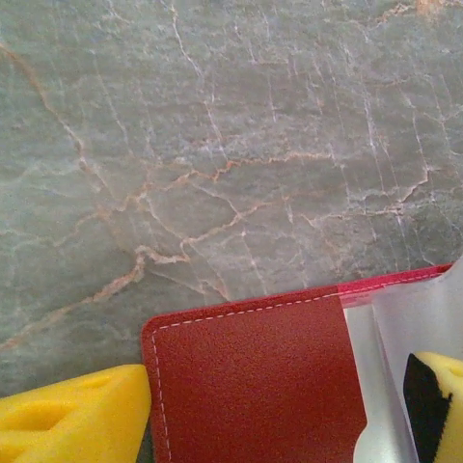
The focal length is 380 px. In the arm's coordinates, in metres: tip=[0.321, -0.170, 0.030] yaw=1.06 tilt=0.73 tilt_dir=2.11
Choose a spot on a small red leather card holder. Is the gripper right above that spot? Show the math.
Small red leather card holder: pixel (253, 378)
Spot straight below the gripper: (255, 363)
Error right in the image ≈ -0.001 m
Error up in the image ≈ -0.004 m
Image right, in the arm's axes = (cos(yaw), sin(yaw)) = (cos(1.06), sin(1.06)) = (0.489, 0.872)
Image up, in the arm's axes = (-sin(yaw), cos(yaw)) = (-0.872, 0.489)
Move = error right × image right + error up × image up = -0.001 × (0.489, 0.872) + (-0.004) × (-0.872, 0.489) = (0.003, -0.003) m
Target = tip + move = (0.321, -0.170) + (0.003, -0.003) = (0.324, -0.173) m
Distance to move = √(0.003² + (-0.003)²) = 0.004 m
Lined up (within 0.02 m)? 0.004 < 0.02, so yes
